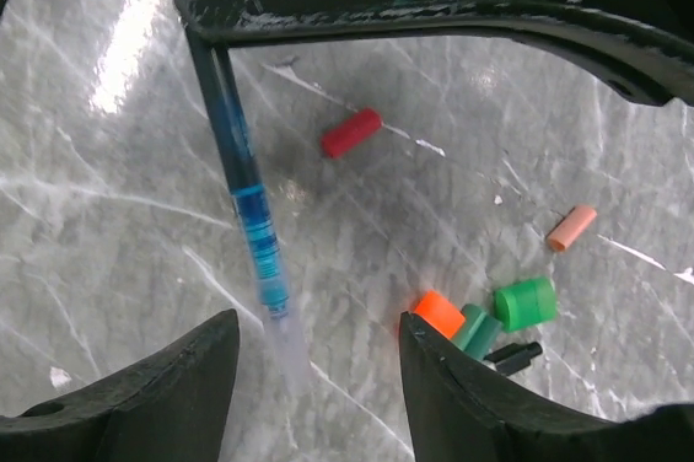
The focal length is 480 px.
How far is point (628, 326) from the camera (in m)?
0.314
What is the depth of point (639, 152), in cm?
30.4
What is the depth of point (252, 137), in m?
0.235
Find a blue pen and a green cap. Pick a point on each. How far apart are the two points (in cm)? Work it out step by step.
Blue pen: at (284, 333), depth ≈ 24.9 cm
Green cap: at (525, 304), depth ≈ 27.3 cm
Offset across the image ≈ 13.4 cm
Depth offset = 27.3 − 24.9 = 2.4 cm
Straight-line distance = √(offset across the image² + depth offset²) = √(13.4² + 2.4²) = 13.6 cm
